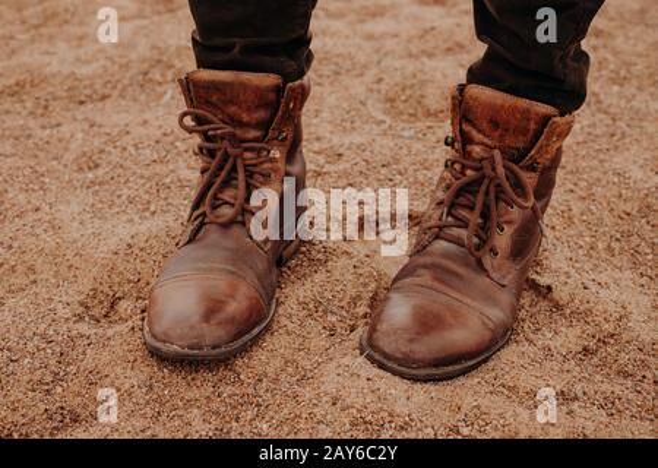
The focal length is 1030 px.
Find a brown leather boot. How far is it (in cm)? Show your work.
Pixel: (473, 240)
Endpoints: (417, 378), (525, 100)
Apparent size = sqrt((525 - 417)^2 + (378 - 100)^2) = 298 px
Actual size ≈ 24.2 cm
Depth = focal length * actual size / apparent size = 1030 * 24.2 / 298 = 83.6 cm
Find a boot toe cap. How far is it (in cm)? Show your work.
Pixel: (429, 331)
Endpoints: (370, 328), (503, 334)
Apparent size = sqrt((503 - 370)^2 + (334 - 328)^2) = 133 px
Actual size ≈ 10.4 cm
Depth = focal length * actual size / apparent size = 1030 * 10.4 / 133 = 80.5 cm
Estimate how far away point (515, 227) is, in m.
0.86
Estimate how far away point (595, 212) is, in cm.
104.7
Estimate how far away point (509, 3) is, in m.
0.77
